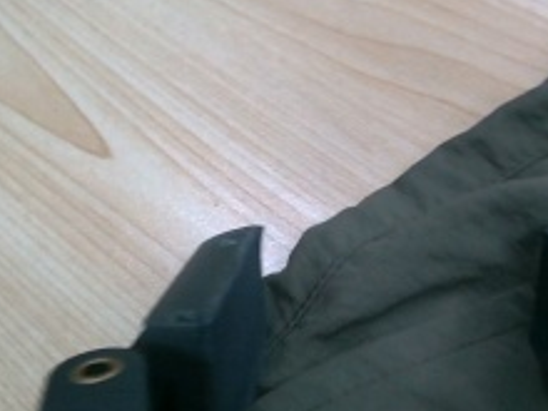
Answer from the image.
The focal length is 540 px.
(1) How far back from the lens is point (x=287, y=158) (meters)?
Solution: ~0.132 meters
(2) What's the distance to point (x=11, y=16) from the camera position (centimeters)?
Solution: ~17.1 centimeters
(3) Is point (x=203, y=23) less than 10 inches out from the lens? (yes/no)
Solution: yes
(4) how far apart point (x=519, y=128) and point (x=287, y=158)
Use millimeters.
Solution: ~54 millimeters
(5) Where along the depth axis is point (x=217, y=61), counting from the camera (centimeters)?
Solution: ~15.1 centimeters
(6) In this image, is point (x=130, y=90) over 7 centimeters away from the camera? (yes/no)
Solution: yes
